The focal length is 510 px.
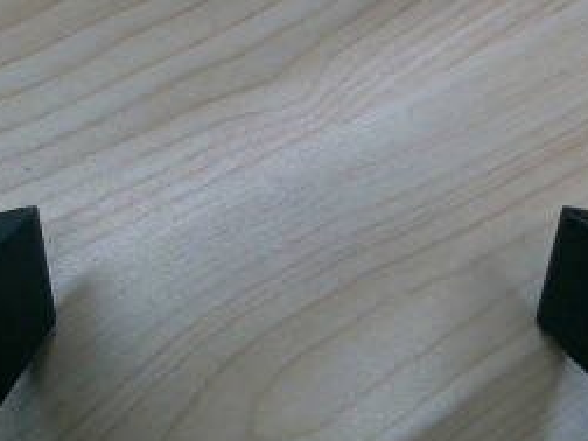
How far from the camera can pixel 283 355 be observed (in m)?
0.095

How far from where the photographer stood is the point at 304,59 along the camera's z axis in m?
0.128

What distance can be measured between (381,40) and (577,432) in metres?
0.097

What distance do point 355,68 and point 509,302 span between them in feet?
0.213

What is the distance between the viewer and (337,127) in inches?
4.68

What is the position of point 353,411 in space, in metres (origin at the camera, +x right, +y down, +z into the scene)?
(0.011, 0.034, 0.092)

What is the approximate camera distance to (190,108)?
118 millimetres

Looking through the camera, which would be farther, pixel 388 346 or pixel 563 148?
pixel 563 148

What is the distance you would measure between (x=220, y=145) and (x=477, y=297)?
2.48 inches

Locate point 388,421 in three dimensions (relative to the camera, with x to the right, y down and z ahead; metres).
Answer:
(0.017, 0.036, 0.092)

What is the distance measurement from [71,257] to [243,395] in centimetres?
4.4

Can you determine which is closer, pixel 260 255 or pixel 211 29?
pixel 260 255

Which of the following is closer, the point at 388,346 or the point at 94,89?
the point at 388,346

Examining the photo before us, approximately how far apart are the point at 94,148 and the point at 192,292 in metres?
0.041

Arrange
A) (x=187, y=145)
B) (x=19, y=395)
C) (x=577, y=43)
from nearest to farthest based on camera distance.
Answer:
1. (x=19, y=395)
2. (x=187, y=145)
3. (x=577, y=43)

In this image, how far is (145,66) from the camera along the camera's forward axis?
12.2 cm

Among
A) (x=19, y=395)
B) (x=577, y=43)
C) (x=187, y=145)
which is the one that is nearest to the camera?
(x=19, y=395)

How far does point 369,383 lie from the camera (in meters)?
0.094

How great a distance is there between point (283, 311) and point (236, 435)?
24 millimetres

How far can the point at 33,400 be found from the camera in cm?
8.7

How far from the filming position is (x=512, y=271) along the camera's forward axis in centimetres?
10.7

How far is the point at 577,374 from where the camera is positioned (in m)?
0.099

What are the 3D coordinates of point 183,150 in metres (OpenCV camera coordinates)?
(-0.025, -0.016, 0.113)
